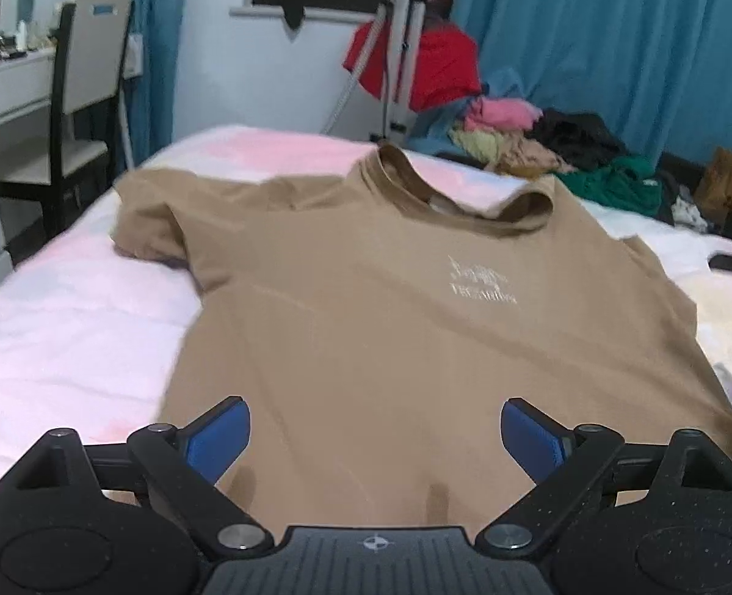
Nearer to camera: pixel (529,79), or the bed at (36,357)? bed at (36,357)
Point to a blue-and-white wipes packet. blue-and-white wipes packet not visible
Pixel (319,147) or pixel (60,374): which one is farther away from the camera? pixel (319,147)
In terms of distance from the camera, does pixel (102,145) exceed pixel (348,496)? yes
